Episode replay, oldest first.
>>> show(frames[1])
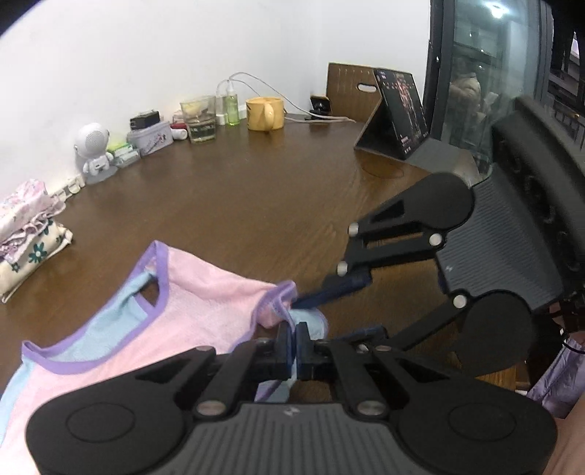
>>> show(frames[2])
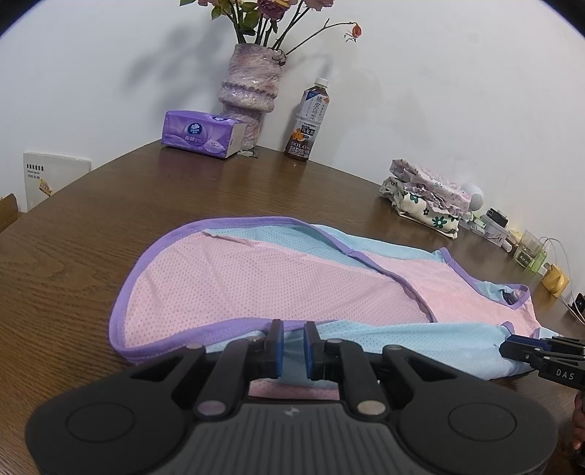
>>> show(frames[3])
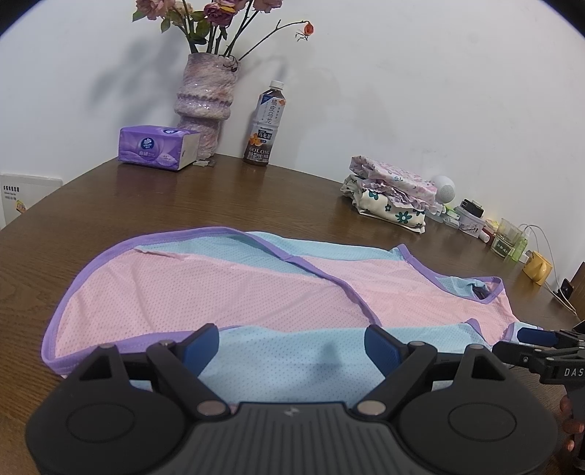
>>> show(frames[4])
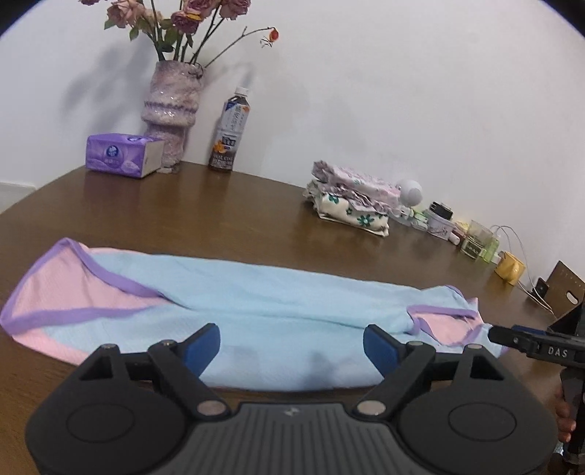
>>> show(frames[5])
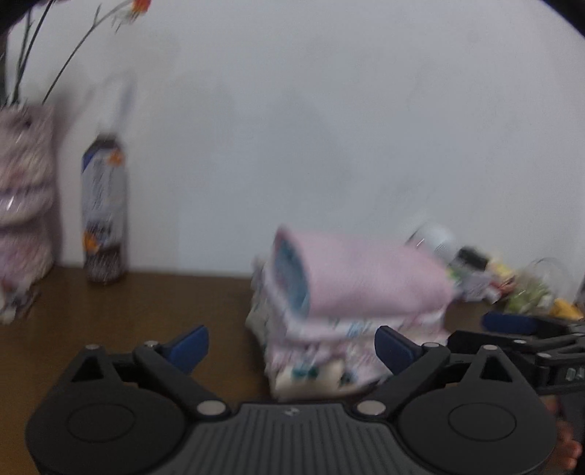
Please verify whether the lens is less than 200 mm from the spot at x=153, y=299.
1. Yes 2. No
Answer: 2. No
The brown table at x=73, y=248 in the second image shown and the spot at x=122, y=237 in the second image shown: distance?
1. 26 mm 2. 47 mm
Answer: 2. 47 mm
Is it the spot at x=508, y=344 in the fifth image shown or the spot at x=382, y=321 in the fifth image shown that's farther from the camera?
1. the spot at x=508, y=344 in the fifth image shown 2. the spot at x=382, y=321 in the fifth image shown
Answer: 2. the spot at x=382, y=321 in the fifth image shown
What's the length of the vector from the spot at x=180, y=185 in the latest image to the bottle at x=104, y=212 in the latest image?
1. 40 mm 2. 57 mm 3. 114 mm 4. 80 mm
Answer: 3. 114 mm
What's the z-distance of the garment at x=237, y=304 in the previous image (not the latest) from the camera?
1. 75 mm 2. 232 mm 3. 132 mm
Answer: 2. 232 mm
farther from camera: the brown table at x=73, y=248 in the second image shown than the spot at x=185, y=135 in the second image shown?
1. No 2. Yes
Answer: 1. No
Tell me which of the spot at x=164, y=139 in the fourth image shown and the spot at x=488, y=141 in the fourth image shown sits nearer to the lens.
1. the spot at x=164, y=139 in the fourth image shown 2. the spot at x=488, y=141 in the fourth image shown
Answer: 1. the spot at x=164, y=139 in the fourth image shown
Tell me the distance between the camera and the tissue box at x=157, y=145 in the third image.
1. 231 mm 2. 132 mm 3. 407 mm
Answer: 3. 407 mm
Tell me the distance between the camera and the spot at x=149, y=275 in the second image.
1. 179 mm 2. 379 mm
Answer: 1. 179 mm
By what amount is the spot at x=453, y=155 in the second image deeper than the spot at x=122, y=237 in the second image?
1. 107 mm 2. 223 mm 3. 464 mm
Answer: 3. 464 mm
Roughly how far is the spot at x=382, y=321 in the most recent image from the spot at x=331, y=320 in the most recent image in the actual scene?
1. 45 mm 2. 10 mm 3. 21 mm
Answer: 1. 45 mm
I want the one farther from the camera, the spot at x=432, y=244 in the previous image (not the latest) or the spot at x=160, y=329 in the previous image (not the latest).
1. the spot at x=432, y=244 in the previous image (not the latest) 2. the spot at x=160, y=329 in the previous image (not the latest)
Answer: 1. the spot at x=432, y=244 in the previous image (not the latest)
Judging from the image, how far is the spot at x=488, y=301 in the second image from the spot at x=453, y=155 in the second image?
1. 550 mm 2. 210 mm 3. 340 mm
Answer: 1. 550 mm
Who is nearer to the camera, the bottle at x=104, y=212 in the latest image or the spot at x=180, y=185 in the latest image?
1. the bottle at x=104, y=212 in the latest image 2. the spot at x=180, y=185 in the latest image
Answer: 1. the bottle at x=104, y=212 in the latest image
